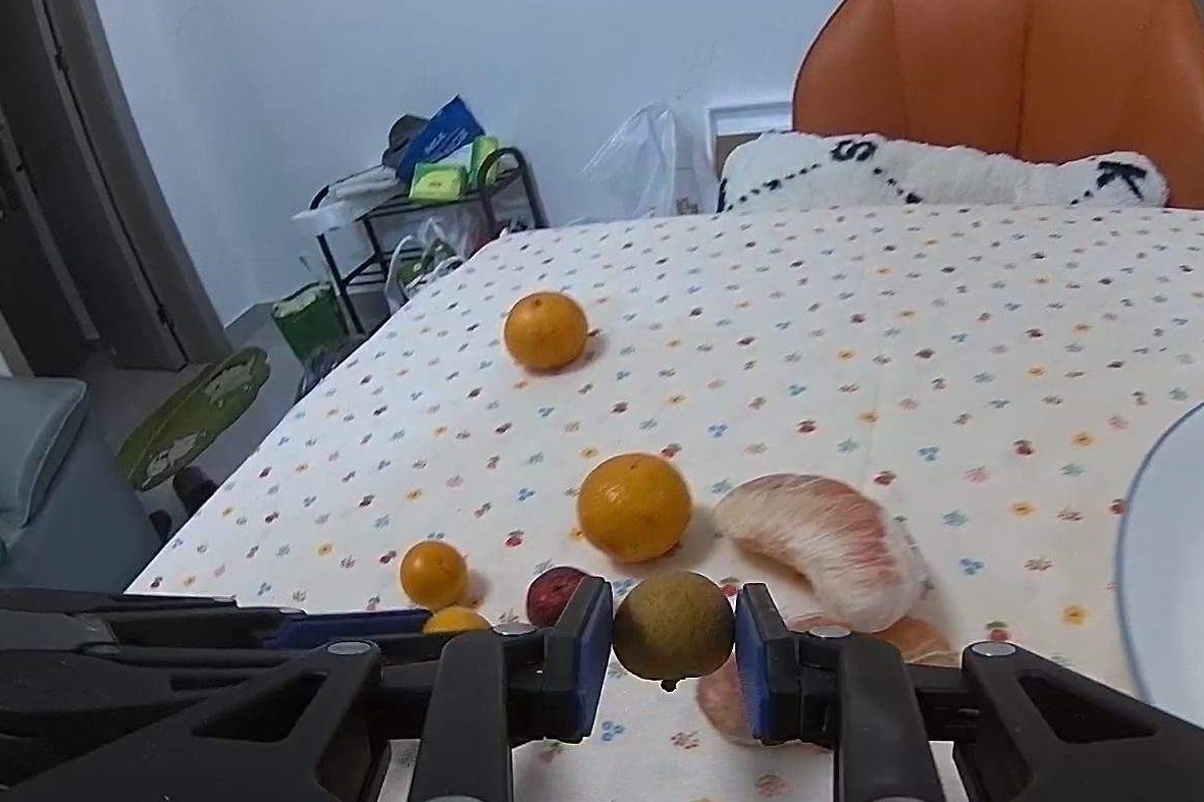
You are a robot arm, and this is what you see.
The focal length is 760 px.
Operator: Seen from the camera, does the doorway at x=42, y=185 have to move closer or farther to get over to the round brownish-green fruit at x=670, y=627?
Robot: closer
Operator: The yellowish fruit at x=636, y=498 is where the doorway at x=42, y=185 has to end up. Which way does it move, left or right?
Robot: right
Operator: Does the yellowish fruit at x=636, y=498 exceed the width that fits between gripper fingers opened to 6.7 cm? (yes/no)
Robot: no
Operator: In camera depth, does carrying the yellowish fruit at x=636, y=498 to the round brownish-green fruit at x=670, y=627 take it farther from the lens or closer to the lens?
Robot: closer
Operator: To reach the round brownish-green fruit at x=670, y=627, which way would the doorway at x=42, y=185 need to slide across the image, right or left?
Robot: right
